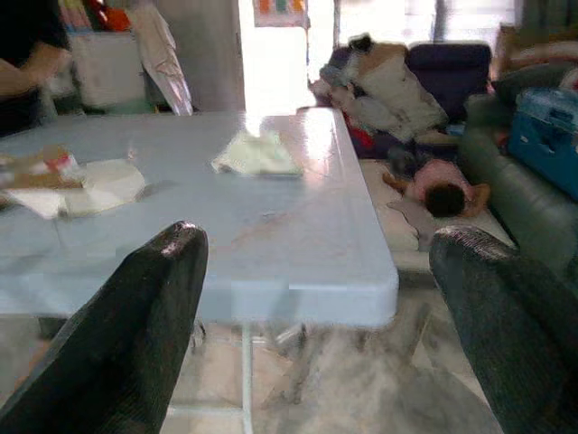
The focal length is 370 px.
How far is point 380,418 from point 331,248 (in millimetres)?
789

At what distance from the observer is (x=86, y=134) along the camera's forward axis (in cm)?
81.5

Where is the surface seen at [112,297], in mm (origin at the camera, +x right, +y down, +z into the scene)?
(-31, 15, 65)

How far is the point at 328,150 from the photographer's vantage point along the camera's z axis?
0.641 metres

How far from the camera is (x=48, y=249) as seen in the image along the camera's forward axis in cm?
34.7

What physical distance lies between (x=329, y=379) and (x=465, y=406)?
0.357 metres

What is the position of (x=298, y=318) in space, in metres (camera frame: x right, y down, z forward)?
(0.007, 0.082, 0.288)

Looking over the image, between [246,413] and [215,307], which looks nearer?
[215,307]

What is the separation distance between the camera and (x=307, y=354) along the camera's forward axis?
1.130 metres

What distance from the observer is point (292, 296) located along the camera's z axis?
0.933 ft

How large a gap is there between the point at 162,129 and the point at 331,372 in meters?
0.804

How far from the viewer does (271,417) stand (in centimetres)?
95.1

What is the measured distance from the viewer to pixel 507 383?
0.232 ft

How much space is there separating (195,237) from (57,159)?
22.03 inches

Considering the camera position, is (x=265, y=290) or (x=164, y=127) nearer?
(x=265, y=290)

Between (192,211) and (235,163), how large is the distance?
143 mm

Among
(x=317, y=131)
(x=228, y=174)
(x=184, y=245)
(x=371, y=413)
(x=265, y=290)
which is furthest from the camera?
(x=371, y=413)

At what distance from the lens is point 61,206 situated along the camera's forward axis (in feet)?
1.299

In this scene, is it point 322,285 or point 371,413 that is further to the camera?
point 371,413

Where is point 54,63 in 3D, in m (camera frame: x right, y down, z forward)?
(-0.592, -0.376, 0.928)

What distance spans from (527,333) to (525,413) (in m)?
0.015

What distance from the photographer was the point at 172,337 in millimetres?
75

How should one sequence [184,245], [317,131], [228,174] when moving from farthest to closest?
[317,131], [228,174], [184,245]
